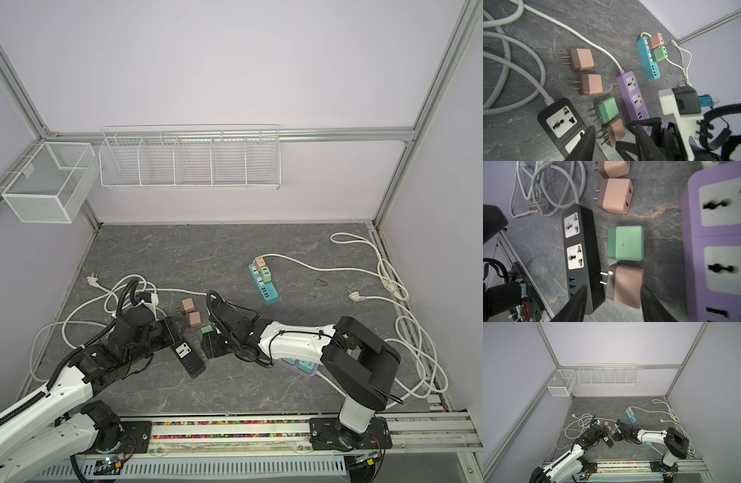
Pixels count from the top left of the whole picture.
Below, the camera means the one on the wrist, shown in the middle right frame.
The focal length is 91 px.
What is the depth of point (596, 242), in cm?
16.1
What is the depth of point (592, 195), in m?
0.18
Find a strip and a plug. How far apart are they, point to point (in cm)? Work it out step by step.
Strip: at (577, 239), depth ≈ 14.4 cm
Plug: at (625, 286), depth ≈ 10.9 cm
Difference across the image ≈ 8.9 cm
Depth difference = 14.4 - 10.9 = 3.5 cm
Straight-line distance = √(difference across the image² + depth difference²) = √(8.9² + 3.5²) = 9.6 cm
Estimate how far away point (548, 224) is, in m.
0.24
